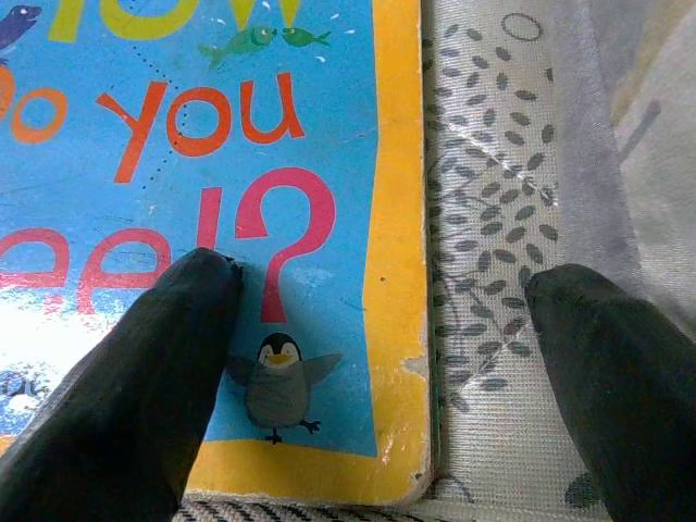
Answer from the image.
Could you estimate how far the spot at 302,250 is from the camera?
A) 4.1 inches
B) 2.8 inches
A
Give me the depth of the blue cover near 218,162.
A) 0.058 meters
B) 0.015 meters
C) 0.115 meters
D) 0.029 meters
C
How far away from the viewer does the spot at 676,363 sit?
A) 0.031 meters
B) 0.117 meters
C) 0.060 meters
C
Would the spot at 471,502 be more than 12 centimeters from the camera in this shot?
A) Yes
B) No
B
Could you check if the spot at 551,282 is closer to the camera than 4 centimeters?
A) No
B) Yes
A
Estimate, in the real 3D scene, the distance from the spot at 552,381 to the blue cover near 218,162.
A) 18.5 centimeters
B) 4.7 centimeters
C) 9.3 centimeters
C
